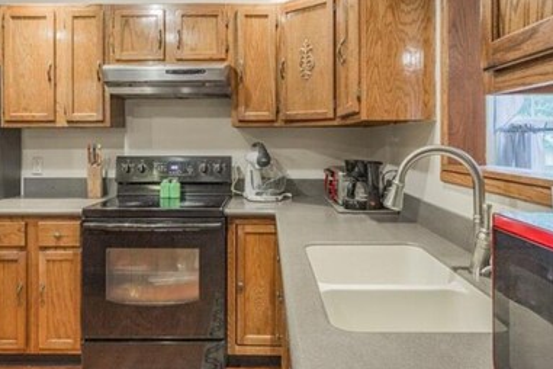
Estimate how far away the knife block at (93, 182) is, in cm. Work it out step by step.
Endpoints: (95, 161), (95, 199)
Actual span ≈ 24.9 cm
Apparent span = 199 - 161 = 38 px
Focal length ≈ 450 px
Depth = focal length * actual span / apparent span = 450 * 24.9 / 38 = 294.9 cm
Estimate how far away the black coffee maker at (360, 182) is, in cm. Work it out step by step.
Endpoints: (362, 159), (362, 210)
Actual span ≈ 27.1 cm
Apparent span = 210 - 159 = 51 px
Depth = focal length * actual span / apparent span = 450 * 27.1 / 51 = 239.1 cm
